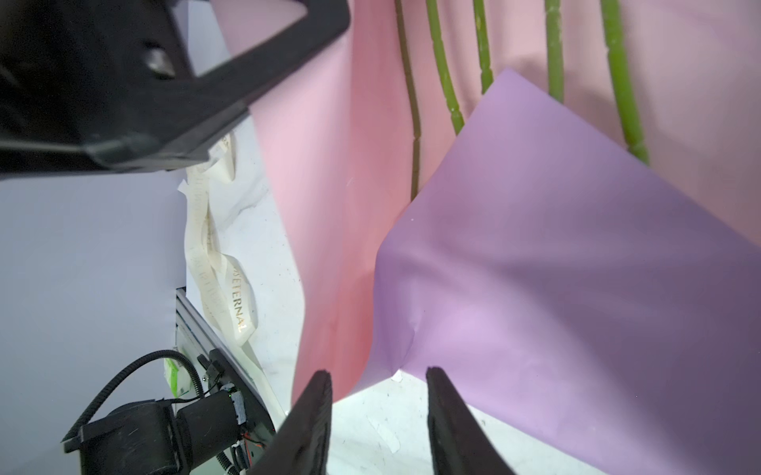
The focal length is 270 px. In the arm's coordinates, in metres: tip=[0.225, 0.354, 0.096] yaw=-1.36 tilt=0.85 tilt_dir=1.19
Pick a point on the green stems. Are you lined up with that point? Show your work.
Green stems: pixel (447, 82)
Spot straight below the gripper: (465, 322)
Error right in the picture ≈ -0.011 m
Error up in the picture ≈ 0.126 m
Picture right, in the arm's axes = (cos(yaw), sin(yaw)) = (cos(-1.36), sin(-1.36)) = (0.209, -0.978)
Picture up, in the arm's axes = (-sin(yaw), cos(yaw)) = (0.978, 0.209)
Move = error right · picture right + error up · picture up = -0.011 · (0.209, -0.978) + 0.126 · (0.978, 0.209) = (0.121, 0.037) m
Goal = tip + move = (0.225, 0.354) + (0.121, 0.037) = (0.346, 0.391) m
Distance to move = √(0.121² + 0.037²) = 0.127 m
Lined up (within 0.02 m)? 0.127 ≥ 0.02, so no
